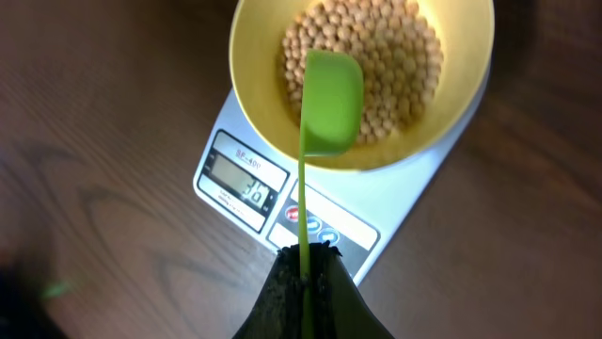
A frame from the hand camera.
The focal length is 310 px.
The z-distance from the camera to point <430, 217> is 20.7 centimeters.
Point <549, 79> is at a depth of 18.2 centimeters.
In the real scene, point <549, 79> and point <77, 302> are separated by 46.2 centimeters, point to point.
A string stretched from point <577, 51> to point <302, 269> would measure 21.3 centimeters.
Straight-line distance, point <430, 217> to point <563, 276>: 8.2 centimeters.
